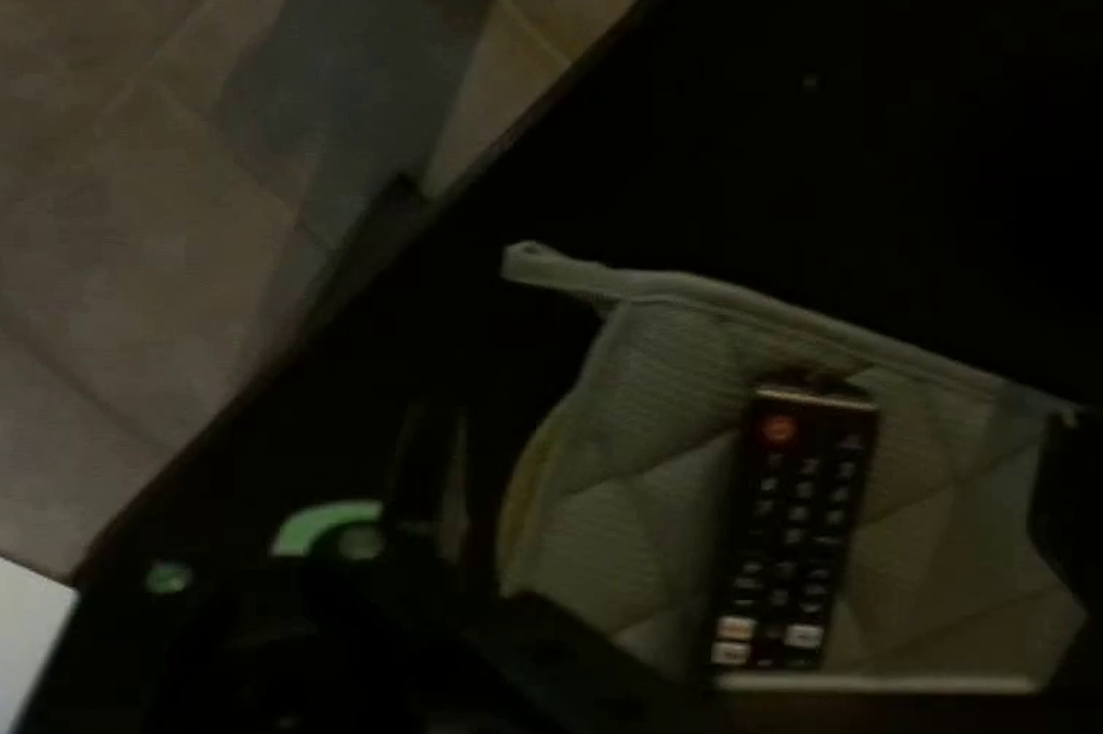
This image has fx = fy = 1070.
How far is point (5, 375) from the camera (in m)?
1.12
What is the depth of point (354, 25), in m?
1.02
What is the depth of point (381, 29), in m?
1.02
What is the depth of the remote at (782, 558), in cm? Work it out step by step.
Real size ≈ 10.2 cm
Edges: (760, 670), (819, 383)
Size in pixels = √((819 − 760)² + (670 − 383)²) = 293 px
Distance = focal length × real size / size in pixels = 1070 × 10.2 / 293 = 37.2 cm
